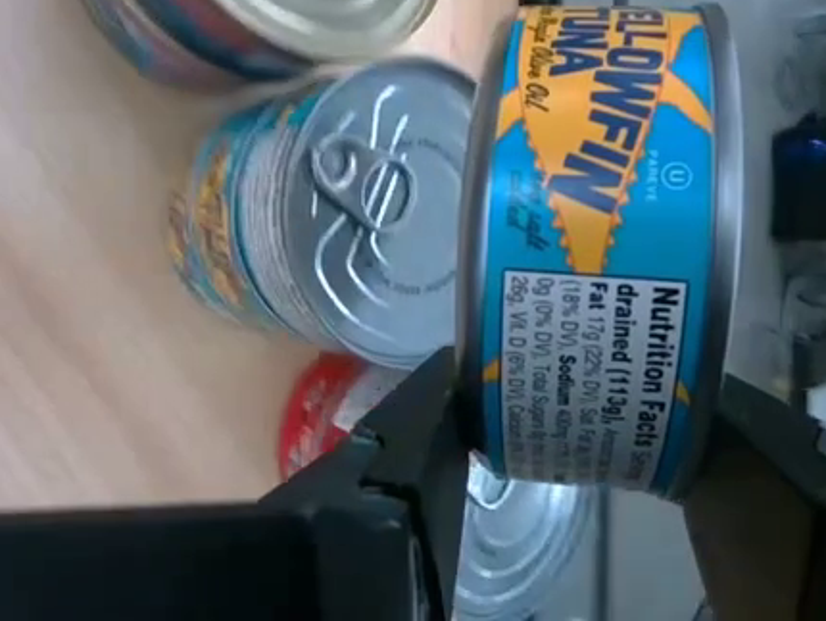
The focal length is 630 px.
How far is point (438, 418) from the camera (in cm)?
7.7
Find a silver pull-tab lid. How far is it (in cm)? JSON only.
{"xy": [350, 189], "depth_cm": 15.7}
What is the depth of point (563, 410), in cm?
8.5
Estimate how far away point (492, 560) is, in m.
0.197
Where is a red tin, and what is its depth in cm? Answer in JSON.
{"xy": [323, 410], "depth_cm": 22.8}
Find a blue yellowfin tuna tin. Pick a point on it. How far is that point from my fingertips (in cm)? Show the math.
Where the fingertips would meet: pixel (562, 379), depth ≈ 10.9 cm
Blue yellowfin tuna tin: pixel (596, 237), depth ≈ 7.7 cm
Forward = object depth - fingertip depth = 7.7 - 10.9 = -3.2 cm
Right of the fingertips ≈ 0.1 cm
Down from the fingertips ≈ -2.3 cm
Total distance = √(forward² + right² + down²) = √((-3.2)² + 0.1² + (-2.3)²) = 3.9 cm
